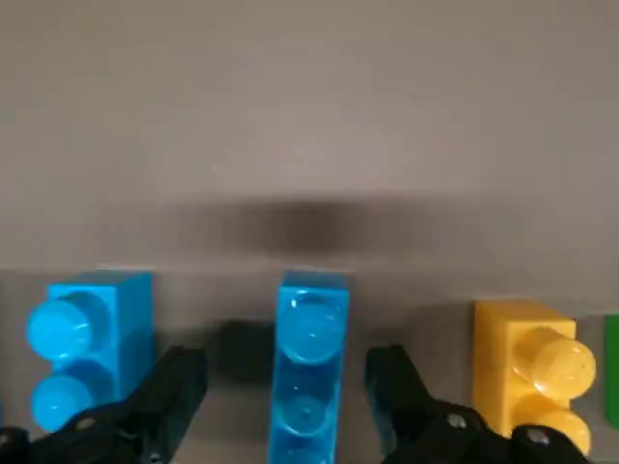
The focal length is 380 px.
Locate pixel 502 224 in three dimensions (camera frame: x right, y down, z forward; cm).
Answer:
(10.2, -0.6, 20.0)

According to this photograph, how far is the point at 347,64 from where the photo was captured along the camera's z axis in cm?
19.2

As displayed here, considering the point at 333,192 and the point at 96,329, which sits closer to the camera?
the point at 96,329

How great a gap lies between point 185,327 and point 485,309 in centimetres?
16.1

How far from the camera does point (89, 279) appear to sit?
0.585 feet

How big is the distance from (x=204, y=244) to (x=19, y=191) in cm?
10.4

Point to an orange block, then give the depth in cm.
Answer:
(537, 371), 15.4 cm

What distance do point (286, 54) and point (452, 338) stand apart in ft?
0.579

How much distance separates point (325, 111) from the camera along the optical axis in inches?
7.68

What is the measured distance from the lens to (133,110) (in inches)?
7.70

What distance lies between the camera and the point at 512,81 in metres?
0.193

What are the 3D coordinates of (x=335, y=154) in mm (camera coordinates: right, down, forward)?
(12, -43, 197)

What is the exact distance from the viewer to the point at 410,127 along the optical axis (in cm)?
19.5

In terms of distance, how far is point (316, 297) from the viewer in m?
0.160

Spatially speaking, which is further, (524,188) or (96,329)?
(524,188)

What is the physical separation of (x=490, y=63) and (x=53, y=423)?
263 millimetres

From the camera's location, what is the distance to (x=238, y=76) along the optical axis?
19.4 cm
